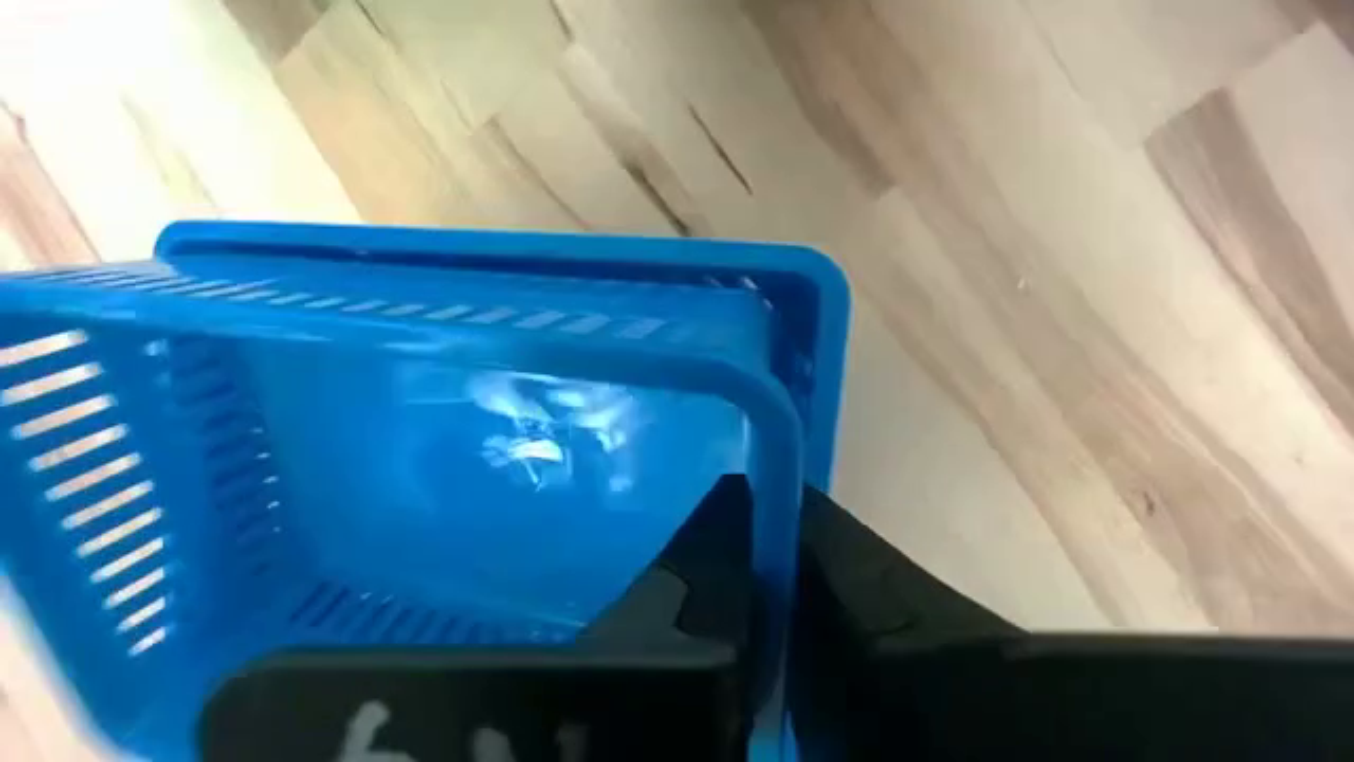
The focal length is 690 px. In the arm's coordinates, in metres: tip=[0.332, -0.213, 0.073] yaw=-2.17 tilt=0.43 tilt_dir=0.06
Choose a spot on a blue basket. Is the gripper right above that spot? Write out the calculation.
Blue basket: at (369, 437)
Where the gripper would land: (806, 444)
Error right in the picture ~ -0.103 m
Error up in the picture ~ 0.004 m
Picture right, in the arm's axes = (cos(yaw), sin(yaw)) = (cos(-2.17), sin(-2.17)) = (-0.564, -0.826)
Picture up, in the arm's axes = (-sin(yaw), cos(yaw)) = (0.826, -0.564)
Move = error right * picture right + error up * picture up = -0.103 * (-0.564, -0.826) + 0.004 * (0.826, -0.564) = (0.061, 0.083) m
New position = tip + move = (0.332, -0.213) + (0.061, 0.083) = (0.393, -0.130) m
Distance to move = sqrt(0.061**2 + 0.083**2) = 0.103 m
Lined up (within 0.02 m)? 0.103 >= 0.02, so no
